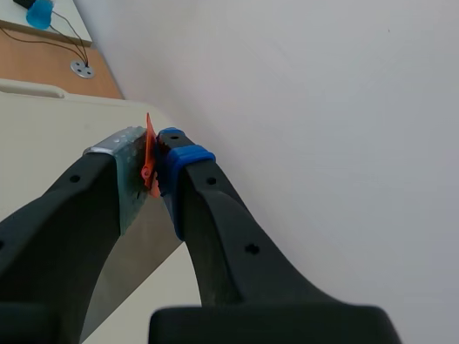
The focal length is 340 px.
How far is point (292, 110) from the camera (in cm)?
65.4
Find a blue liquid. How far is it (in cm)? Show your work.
Location: (38, 15)
Edges: (29, 8), (50, 16)
Size in pixels = √((50 - 29)² + (16 - 8)²) = 22 px
True size ≈ 6.2 cm
Distance = focal length × true size / size in pixels = 340 × 6.2 / 22 = 95.8 cm
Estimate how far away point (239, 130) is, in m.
0.739
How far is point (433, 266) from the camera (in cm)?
49.5
